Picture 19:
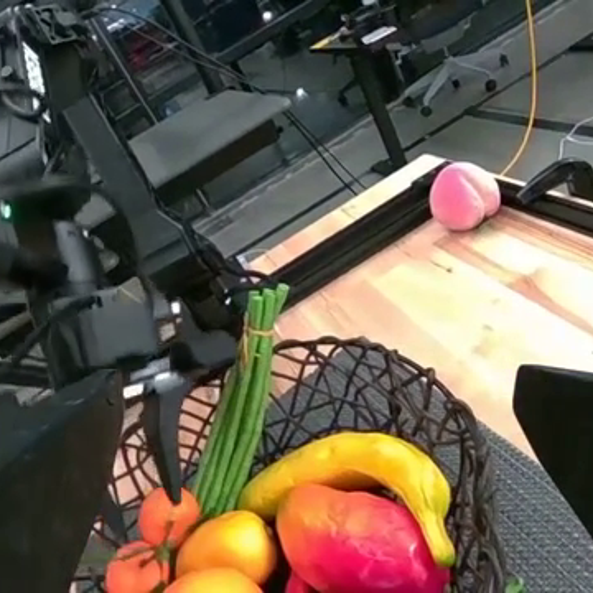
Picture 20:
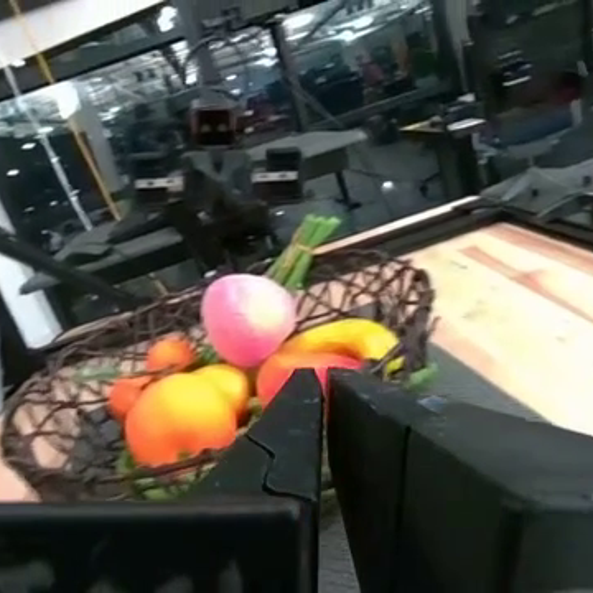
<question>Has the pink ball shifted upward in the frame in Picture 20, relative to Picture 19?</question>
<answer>No.</answer>
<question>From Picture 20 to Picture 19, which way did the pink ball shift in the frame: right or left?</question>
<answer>Right.</answer>
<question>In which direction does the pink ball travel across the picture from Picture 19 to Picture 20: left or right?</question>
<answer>Left.</answer>
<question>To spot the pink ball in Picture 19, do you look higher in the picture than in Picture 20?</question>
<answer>Yes.</answer>
